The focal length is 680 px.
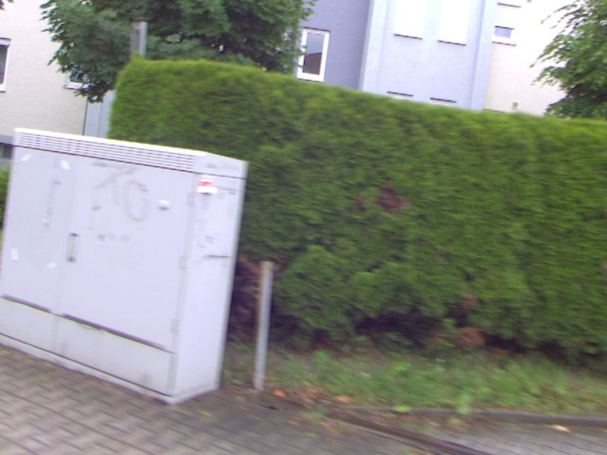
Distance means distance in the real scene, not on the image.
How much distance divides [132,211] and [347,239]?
4.99 ft

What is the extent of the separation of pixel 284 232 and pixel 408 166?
38.8 inches

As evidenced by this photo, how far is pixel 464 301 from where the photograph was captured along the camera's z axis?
16.6ft

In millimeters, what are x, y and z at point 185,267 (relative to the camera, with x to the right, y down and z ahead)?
(-708, 232, 4063)

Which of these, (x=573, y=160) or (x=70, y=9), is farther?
(x=70, y=9)

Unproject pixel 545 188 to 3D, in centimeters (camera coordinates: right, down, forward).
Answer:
(176, -28, 507)

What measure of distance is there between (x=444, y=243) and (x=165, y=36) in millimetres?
7067

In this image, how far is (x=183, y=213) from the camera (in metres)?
4.08

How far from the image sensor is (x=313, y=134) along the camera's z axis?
4.69 metres

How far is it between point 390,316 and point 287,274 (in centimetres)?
91

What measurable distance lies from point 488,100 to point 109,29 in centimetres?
1175

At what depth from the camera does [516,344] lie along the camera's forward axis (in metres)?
5.76

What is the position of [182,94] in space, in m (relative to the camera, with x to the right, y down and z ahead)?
(-0.86, -0.91, 4.76)

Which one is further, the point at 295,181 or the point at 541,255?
the point at 541,255

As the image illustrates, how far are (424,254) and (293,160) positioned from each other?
1.16 meters

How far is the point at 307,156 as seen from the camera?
15.4ft

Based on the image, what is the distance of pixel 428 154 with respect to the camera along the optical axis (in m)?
4.85

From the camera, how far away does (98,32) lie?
31.0 feet

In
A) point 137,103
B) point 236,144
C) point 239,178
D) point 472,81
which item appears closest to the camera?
point 239,178

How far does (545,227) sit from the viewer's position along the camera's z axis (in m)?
5.10

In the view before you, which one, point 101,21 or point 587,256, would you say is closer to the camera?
point 587,256

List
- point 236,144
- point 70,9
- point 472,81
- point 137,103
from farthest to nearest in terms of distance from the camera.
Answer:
1. point 472,81
2. point 70,9
3. point 137,103
4. point 236,144

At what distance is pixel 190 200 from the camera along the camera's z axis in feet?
13.3
